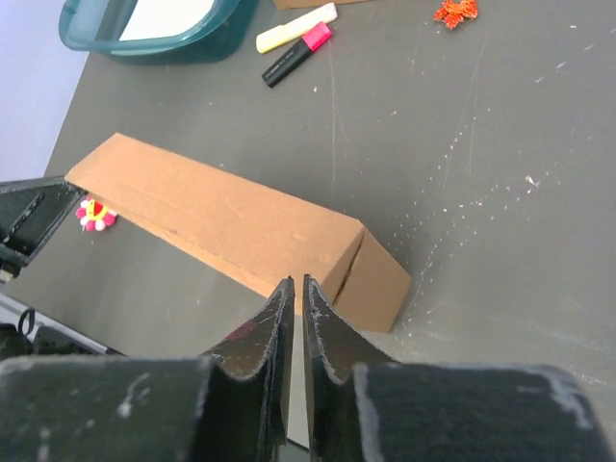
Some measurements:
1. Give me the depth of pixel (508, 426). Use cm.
3.0 cm
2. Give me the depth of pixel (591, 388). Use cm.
30.2 cm
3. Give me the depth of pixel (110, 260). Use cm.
56.7 cm
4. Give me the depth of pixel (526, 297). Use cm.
33.5 cm
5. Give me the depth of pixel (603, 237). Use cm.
32.1 cm
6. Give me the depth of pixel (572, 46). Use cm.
36.6 cm
